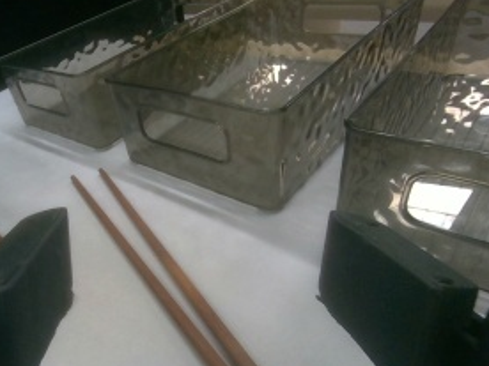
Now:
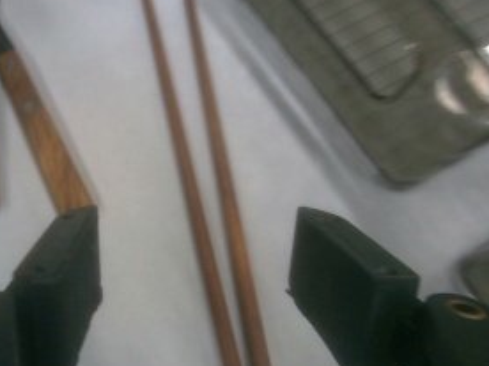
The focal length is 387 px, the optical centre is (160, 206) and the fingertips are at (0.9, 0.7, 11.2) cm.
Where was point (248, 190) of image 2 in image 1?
[178, 249]
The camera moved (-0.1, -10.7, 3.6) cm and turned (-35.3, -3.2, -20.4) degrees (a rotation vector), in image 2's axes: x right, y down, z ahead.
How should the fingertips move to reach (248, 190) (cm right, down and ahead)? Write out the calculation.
Match in image 1: (178, 249)
Lens distortion: small
Without the rotation = (178, 249) rotated by (35.3, 3.2, 20.4) degrees = (233, 6)
Parallax in y = 6 - 190 = -184 px
Pixels from centre = 6 - 206 = -200 px
Depth = (focal length · move down - pixels from centre · move ahead) / parallax = (387 · (-10.7) - (-200) · 3.6) / (-184) = (-4140.9 - (-720)) / (-184) = -3420.9 / (-184) = 18.6 cm
Right of the camera = (x - centre x) · depth / focal length = (248 - 160) · 18.6 / 387 = 4.2 cm
Down from the camera = (y - centre y) · depth / focal length = (190 - 206) · 18.6 / 387 = -0.8 cm
From the fingertips = (right, down, depth) - fingertips = (4.2, -0.8, 18.6) - (0.9, 0.7, 11.2) = (3.3, -1.5, 7.4) cm
Between the fingers? no
